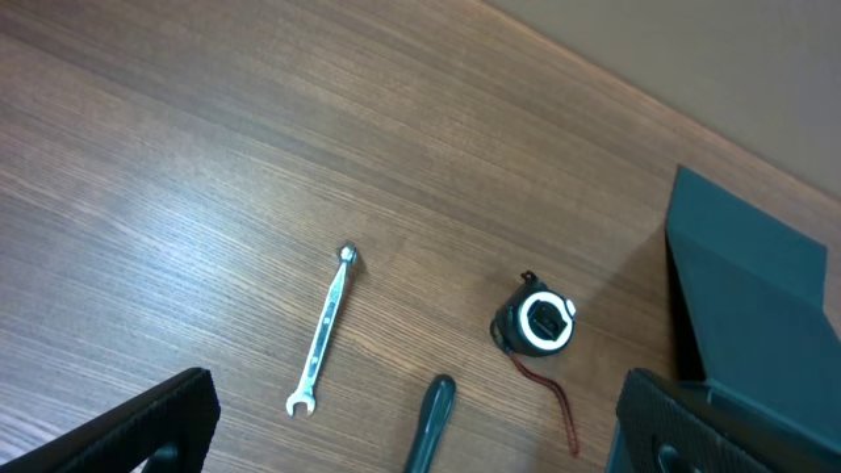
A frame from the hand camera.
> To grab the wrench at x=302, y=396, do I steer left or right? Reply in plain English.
Relative to the end effector, the wrench at x=302, y=396 falls on the left.
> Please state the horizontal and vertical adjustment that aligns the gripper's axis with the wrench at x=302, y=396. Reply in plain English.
The sideways and vertical offset from the gripper's axis to the wrench at x=302, y=396 is 8 cm left and 16 cm down.
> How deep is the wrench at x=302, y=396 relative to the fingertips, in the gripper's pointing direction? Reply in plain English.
The fingertips would draw even with the wrench at x=302, y=396 after a forward move of 15 cm.
